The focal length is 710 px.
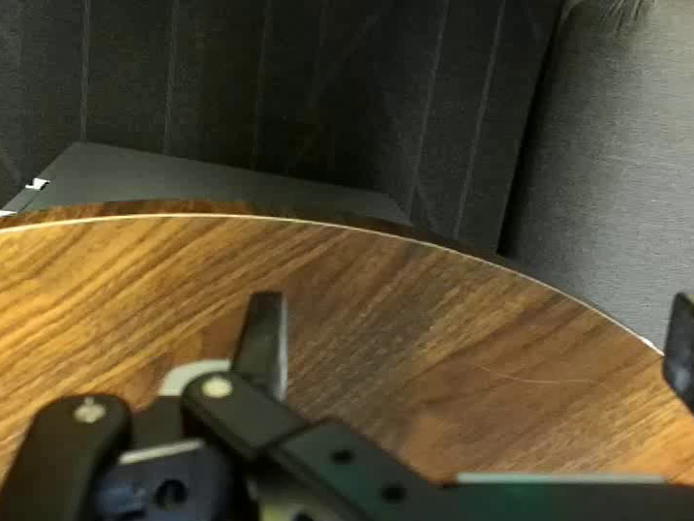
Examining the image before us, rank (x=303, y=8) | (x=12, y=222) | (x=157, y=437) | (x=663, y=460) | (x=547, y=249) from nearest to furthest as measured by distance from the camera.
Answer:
(x=157, y=437) < (x=12, y=222) < (x=663, y=460) < (x=547, y=249) < (x=303, y=8)

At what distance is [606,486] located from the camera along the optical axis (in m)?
0.096

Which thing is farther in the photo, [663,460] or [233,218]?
[663,460]

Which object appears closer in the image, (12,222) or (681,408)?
(12,222)

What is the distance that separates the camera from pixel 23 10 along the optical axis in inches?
47.43

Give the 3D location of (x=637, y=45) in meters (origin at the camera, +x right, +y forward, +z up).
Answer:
(0.421, 1.027, 0.313)

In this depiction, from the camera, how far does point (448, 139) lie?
1.392 meters

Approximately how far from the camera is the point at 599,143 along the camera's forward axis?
1071 mm

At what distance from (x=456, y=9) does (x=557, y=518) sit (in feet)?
4.358

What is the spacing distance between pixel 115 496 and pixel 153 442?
0.012m

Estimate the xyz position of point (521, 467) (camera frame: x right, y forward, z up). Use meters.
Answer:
(0.086, 0.353, -0.102)

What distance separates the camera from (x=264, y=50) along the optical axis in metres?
1.283

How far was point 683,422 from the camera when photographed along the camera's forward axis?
358mm

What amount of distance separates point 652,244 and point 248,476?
1.086 metres

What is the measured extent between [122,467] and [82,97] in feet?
4.220

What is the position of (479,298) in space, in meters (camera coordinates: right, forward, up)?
(0.059, 0.317, -0.017)

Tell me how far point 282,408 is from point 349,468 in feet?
0.074

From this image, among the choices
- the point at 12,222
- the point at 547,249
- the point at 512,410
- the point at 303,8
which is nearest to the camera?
the point at 12,222

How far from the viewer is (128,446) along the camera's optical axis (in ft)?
0.349

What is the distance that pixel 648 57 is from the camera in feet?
3.333

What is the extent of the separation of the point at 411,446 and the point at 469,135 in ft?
3.706

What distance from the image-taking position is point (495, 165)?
56.10 inches
